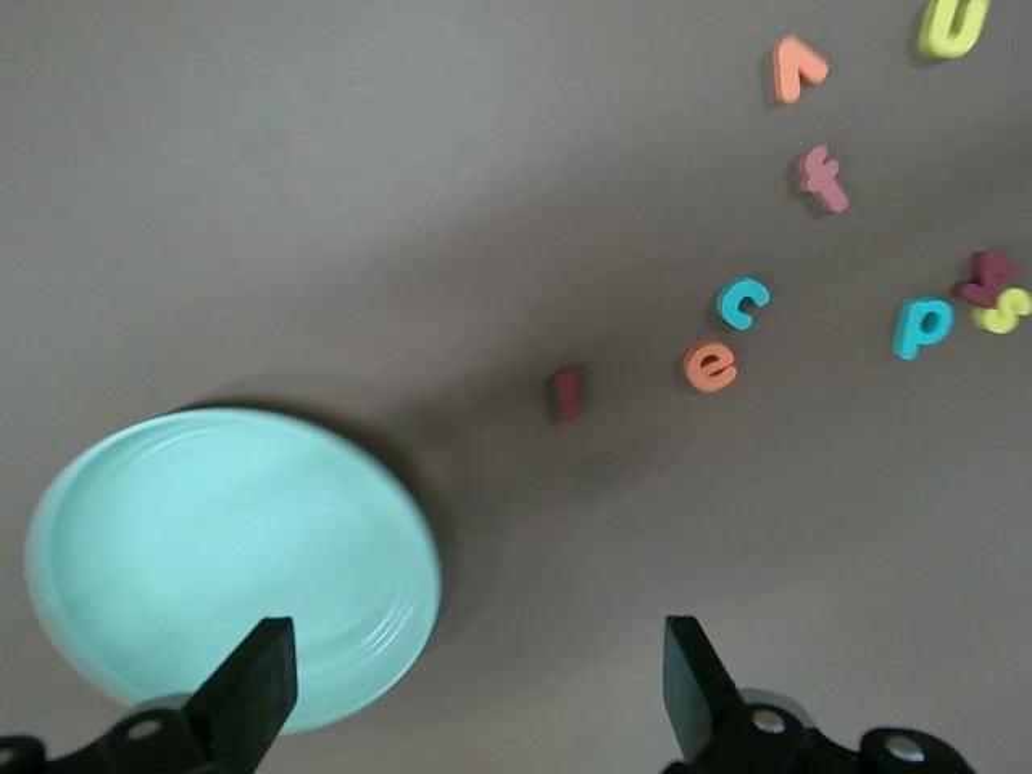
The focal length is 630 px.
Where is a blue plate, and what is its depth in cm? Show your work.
Pixel: (202, 523)
Edges: (31, 528), (440, 600)
Size in the image = sqrt((440 - 31)^2 + (600 - 528)^2) = 415 px
Actual size ≈ 19.8 cm
Depth = focal length * actual size / size in the image = 630 * 19.8 / 415 = 30.1 cm
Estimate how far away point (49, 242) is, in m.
0.28
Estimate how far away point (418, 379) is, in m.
0.31
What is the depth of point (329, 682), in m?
0.35
